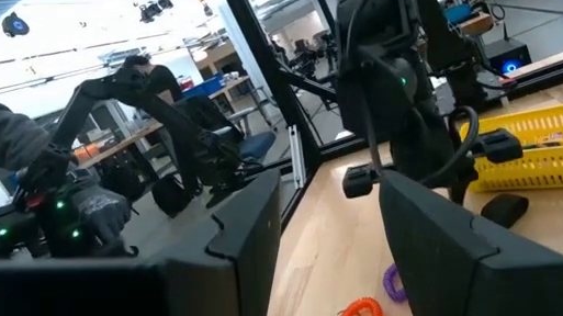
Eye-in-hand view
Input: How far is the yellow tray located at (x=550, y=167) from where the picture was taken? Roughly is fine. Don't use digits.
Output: thirty-nine centimetres
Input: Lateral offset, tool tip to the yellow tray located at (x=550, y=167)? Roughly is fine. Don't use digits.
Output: right twenty-six centimetres
